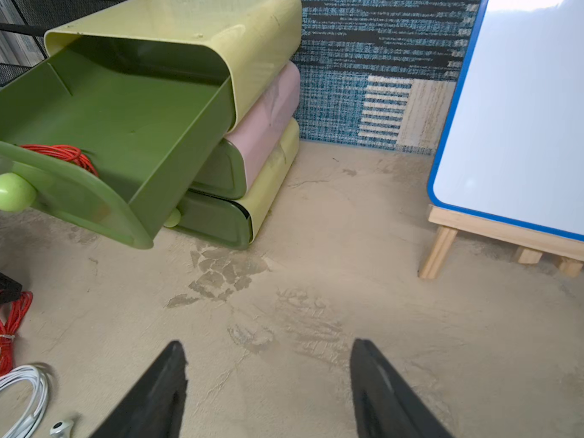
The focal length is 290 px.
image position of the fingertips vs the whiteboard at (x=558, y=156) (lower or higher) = lower
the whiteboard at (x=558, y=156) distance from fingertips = 29.4 centimeters
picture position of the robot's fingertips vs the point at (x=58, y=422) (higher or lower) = higher
